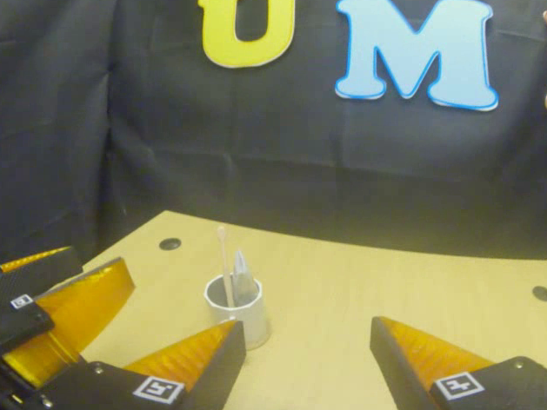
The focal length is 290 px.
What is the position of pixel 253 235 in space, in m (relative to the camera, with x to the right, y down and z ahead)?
(-0.049, 0.085, 0.674)

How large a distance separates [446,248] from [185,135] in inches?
30.52

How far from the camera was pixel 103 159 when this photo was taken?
86.1cm

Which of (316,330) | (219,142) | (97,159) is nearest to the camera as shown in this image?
(316,330)

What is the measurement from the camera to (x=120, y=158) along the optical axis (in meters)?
0.88

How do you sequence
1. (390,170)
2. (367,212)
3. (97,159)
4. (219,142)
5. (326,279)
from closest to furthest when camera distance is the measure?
1. (326,279)
2. (390,170)
3. (367,212)
4. (219,142)
5. (97,159)

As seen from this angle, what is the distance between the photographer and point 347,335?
1.228 ft

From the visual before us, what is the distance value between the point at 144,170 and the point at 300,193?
0.54 meters

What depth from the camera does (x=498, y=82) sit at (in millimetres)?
373

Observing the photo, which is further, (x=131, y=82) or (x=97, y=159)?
(x=97, y=159)

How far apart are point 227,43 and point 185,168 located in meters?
0.42

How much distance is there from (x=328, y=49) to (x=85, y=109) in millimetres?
775

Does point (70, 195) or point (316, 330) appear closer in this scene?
point (316, 330)

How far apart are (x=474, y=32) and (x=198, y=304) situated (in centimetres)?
81.0

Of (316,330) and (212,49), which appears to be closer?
(316,330)

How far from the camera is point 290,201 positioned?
2.303 feet

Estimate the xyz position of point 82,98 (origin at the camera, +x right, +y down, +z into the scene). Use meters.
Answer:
(-0.643, -0.377, 0.688)

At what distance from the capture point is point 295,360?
0.34m

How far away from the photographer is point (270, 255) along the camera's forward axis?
59.2 cm

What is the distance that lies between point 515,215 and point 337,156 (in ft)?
1.51

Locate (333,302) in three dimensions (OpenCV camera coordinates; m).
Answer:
(0.099, 0.193, 0.449)

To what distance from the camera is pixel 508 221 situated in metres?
0.48

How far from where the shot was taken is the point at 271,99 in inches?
24.66
